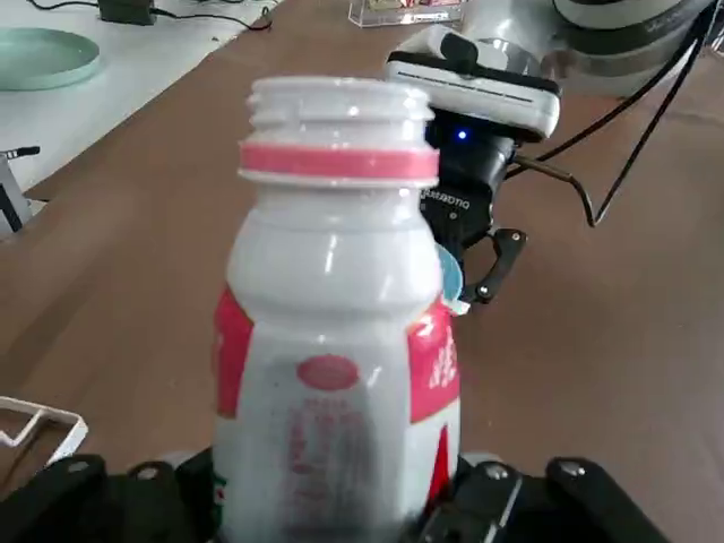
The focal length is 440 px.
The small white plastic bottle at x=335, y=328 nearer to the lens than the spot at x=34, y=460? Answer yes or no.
Yes.
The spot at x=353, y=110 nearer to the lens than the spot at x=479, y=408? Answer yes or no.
Yes.
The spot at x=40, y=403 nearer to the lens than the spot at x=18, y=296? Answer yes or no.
Yes.
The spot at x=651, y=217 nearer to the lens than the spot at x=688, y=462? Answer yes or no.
No.
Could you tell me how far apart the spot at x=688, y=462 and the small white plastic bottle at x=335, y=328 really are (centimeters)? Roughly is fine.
36 centimeters or so.
